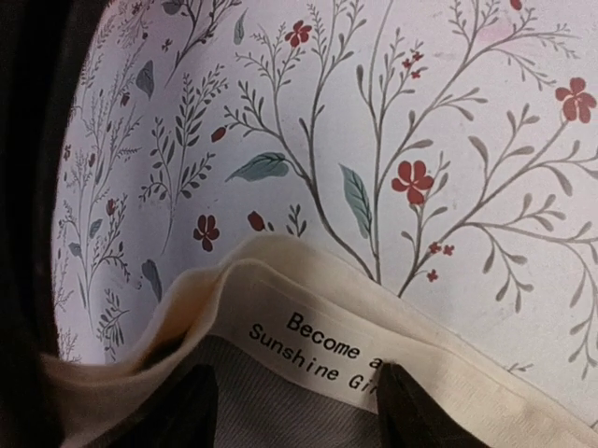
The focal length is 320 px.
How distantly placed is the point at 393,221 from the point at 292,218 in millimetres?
40

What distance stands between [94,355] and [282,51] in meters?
0.246

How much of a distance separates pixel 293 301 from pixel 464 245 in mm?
64

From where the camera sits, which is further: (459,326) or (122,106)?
(122,106)

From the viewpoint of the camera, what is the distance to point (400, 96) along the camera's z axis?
111mm

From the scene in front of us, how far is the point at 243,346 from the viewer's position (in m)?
0.120

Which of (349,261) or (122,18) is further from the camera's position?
(122,18)

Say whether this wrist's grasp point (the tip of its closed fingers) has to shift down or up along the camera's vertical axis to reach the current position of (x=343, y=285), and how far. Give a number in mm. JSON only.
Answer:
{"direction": "up", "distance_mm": 28}

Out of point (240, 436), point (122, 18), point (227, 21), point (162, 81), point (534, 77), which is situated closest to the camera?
point (534, 77)

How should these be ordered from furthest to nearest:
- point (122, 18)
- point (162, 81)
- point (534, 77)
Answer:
point (122, 18) > point (162, 81) > point (534, 77)

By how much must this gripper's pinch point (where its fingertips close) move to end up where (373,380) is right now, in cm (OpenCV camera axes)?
(2.7, 0.6, 1.0)

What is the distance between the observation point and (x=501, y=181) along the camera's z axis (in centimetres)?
9.3

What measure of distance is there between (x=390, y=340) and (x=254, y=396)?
64mm

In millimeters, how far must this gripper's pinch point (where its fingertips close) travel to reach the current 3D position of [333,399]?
27

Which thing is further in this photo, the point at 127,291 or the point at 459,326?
the point at 127,291

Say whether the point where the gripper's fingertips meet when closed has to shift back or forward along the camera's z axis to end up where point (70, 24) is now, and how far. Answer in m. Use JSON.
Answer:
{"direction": "back", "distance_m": 0.067}

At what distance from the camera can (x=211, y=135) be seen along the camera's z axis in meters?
0.151

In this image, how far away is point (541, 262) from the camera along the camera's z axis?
0.085 metres

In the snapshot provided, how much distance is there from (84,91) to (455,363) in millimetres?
333

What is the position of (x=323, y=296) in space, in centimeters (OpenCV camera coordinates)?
(1.0, 2.8, 11.5)

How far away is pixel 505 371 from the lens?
0.286 feet

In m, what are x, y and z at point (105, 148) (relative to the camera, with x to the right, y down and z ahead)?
(-0.140, -0.052, 0.201)

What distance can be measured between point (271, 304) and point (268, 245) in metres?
0.026

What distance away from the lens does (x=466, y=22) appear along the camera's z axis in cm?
9.9

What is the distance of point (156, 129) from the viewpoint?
0.566ft

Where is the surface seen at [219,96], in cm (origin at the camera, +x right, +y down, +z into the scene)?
(-4.0, -6.3, 15.1)

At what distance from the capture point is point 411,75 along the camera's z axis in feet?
0.358
